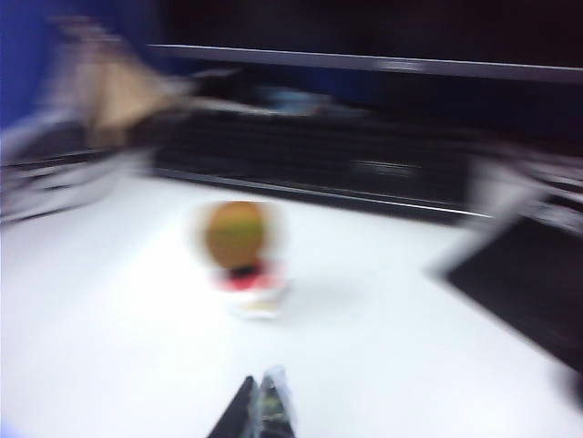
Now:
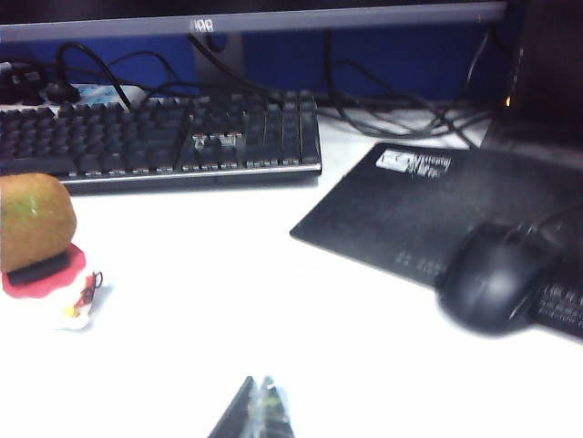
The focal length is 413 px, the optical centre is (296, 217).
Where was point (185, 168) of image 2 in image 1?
[351, 191]
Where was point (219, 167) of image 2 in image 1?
[381, 196]
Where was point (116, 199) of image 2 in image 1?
[289, 206]
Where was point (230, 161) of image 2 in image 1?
[391, 192]
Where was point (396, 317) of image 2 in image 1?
[529, 384]
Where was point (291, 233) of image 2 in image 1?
[438, 274]
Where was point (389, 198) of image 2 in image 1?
[542, 258]
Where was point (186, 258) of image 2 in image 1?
[343, 277]
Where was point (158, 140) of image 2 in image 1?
[330, 160]
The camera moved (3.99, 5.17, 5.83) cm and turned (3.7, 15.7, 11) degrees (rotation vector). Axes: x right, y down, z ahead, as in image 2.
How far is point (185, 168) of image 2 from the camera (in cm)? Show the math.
Match in image 1: (351, 191)
Lens distortion: small
With the camera's turn undone = (351, 191) rotated by (-3.7, -15.7, -11) degrees = (234, 219)
Disparity in y = 219 - 168 = 51 px
Pixels from centre = 219 - 217 = 2 px
Depth = (focal length * move down - pixels from centre * move ahead) / disparity = (413 * 5.17 - 2 * 5.83) / 51 = (2135.21 - 11.66) / 51 = 2123.55 / 51 = 41.6 cm
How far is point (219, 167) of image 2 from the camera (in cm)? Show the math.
Match in image 1: (381, 196)
Lens distortion: small
With the camera's turn undone = (381, 196) rotated by (-3.7, -15.7, -11) degrees = (264, 218)
Disparity in y = 218 - 167 = 51 px
Pixels from centre = 218 - 217 = 1 px
Depth = (focal length * move down - pixels from centre * move ahead) / disparity = (413 * 5.17 - 1 * 5.83) / 51 = (2135.21 - 5.83) / 51 = 2129.38 / 51 = 41.8 cm
